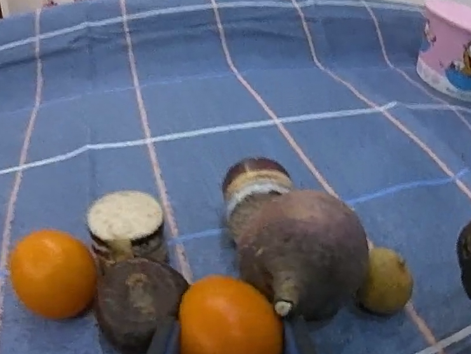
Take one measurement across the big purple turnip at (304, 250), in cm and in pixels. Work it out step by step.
Real size ≈ 4.5 cm
Opposite edges: (262, 208), (350, 297)
Size in the image = √((350 − 262)² + (297 − 208)²) = 125 px
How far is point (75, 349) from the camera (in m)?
0.139
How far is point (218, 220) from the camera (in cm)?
19.4
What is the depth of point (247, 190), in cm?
16.7
